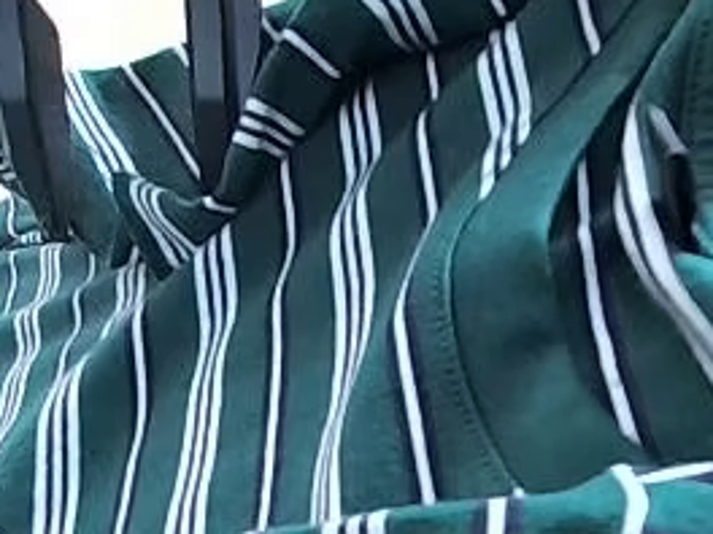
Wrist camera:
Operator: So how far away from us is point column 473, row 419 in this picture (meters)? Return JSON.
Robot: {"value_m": 0.130}
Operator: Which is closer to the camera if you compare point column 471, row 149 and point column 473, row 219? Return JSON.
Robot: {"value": "point column 473, row 219"}
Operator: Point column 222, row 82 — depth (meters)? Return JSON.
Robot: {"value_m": 0.226}
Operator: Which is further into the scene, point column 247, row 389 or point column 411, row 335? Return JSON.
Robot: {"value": "point column 247, row 389"}
